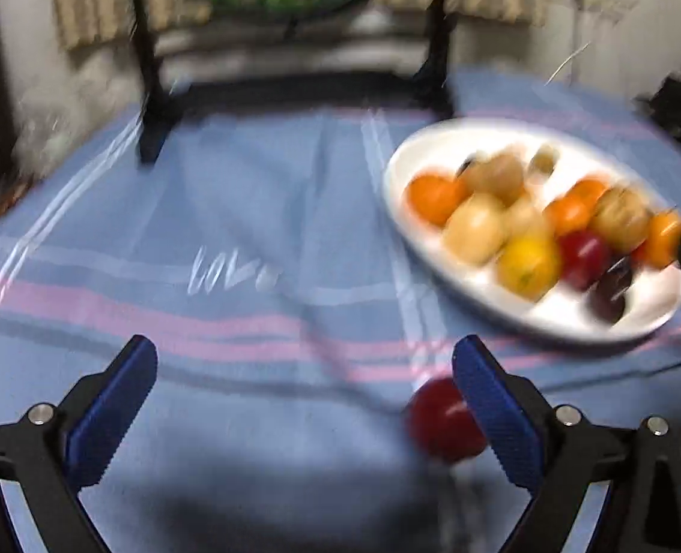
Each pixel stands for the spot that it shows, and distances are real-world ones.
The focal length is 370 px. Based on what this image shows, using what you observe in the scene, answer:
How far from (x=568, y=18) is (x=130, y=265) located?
4.240 feet

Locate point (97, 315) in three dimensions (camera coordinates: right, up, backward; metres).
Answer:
(-0.147, -0.028, -0.190)

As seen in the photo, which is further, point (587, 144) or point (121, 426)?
point (587, 144)

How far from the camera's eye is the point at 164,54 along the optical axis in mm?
323

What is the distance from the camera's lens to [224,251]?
0.760ft

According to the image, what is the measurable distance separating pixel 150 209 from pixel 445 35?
358mm

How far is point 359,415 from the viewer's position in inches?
6.35

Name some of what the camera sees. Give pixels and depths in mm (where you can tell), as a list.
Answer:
- thin dark cable (672, 367)
- white plate (573, 317)
- red fruit (441, 428): 133 mm

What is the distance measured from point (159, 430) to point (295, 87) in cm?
37.0

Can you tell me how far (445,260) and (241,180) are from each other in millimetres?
192

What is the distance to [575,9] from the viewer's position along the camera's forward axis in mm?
750

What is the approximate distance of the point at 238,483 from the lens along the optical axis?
5.44 inches

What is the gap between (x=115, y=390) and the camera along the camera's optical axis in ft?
0.257

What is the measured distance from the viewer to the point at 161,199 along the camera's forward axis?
0.930 feet

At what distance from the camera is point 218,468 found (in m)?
0.142

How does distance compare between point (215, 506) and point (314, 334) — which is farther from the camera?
point (314, 334)

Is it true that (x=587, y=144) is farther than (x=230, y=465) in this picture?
Yes

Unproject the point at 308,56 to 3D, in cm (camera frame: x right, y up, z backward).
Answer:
(-8.0, 62.8, -92.2)
